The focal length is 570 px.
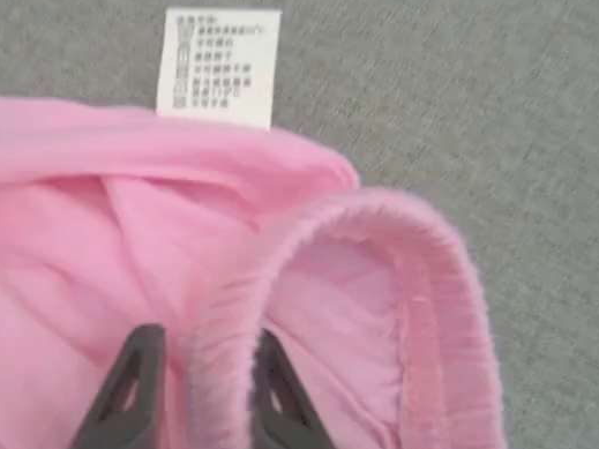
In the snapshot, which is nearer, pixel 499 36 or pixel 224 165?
pixel 224 165

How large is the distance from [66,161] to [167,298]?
3.9cm

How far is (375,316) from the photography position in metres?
0.127

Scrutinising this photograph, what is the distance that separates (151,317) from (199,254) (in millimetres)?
17

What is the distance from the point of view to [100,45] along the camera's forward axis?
149mm

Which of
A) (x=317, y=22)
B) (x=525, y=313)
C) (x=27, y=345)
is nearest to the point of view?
(x=27, y=345)

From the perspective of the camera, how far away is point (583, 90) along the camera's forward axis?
0.156 m

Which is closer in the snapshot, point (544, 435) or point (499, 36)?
point (544, 435)

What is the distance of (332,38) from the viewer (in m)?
0.155

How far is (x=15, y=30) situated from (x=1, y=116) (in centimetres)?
3.3

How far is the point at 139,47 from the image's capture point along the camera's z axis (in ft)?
0.491

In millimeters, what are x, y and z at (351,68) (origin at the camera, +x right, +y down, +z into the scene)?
(12, -38, 152)

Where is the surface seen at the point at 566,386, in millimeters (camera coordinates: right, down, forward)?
(54, 33, 127)

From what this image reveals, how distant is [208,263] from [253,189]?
0.021 metres

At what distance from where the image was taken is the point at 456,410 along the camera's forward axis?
0.119m

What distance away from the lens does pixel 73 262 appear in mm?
119

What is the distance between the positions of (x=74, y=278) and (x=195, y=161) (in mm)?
38

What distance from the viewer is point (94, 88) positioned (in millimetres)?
143

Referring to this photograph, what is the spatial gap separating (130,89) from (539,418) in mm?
119

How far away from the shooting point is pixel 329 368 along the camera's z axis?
0.394 feet

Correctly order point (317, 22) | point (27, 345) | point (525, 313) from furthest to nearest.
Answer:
point (317, 22) → point (525, 313) → point (27, 345)

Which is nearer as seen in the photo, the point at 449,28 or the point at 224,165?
the point at 224,165

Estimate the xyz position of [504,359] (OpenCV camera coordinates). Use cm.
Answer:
(4.2, 2.8, 12.7)
